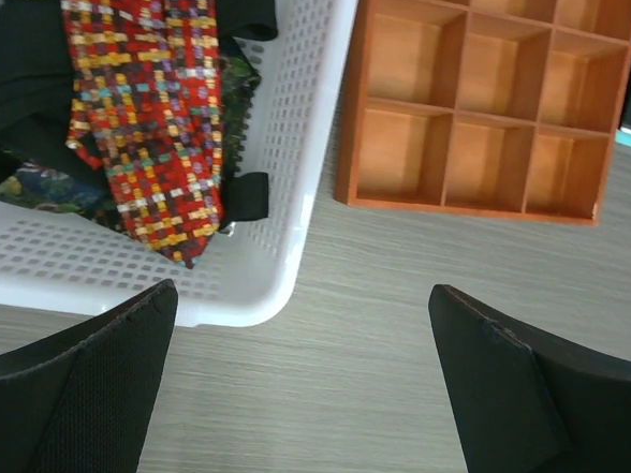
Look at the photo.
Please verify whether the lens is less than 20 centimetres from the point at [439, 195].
No.
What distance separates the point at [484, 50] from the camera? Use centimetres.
40.2 centimetres.
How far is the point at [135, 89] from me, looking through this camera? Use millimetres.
307 millimetres.
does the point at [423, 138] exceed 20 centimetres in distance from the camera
Yes.
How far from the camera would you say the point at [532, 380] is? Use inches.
3.3 inches.
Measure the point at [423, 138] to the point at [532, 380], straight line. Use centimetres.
35.3 centimetres.
